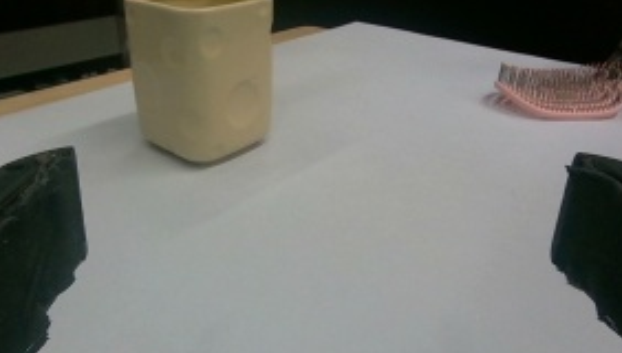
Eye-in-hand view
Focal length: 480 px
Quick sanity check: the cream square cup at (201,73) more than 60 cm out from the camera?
no
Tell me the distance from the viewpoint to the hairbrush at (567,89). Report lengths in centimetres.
I'd say 46.6 cm.
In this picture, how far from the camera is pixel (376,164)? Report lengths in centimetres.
It's about 35.3 cm away.
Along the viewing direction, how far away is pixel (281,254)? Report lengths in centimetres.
It's roughly 25.9 cm from the lens.
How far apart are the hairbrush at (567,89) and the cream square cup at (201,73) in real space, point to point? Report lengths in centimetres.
About 35.5 cm apart.
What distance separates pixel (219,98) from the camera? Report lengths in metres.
I'd estimate 0.311 m.
